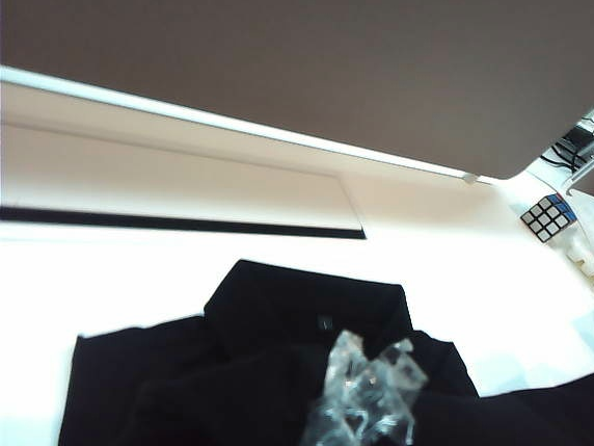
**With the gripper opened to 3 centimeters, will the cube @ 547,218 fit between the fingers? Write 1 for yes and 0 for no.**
0

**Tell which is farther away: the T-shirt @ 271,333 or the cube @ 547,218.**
The cube.

